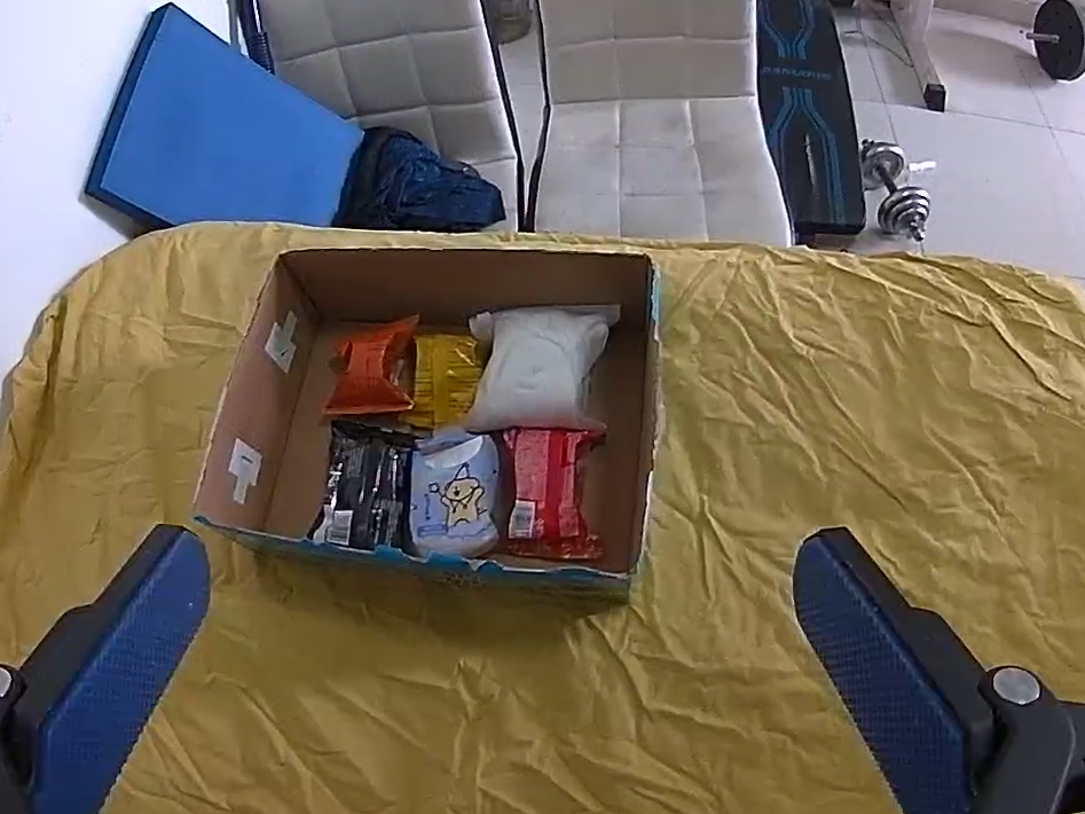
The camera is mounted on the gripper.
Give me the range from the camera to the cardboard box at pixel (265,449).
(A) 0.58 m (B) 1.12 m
A
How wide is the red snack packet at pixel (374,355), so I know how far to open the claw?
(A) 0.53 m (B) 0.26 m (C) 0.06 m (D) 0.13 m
C
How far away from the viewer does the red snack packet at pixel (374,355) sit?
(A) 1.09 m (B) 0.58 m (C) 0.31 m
B
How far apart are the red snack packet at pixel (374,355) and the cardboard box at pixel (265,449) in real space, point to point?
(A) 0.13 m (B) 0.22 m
A
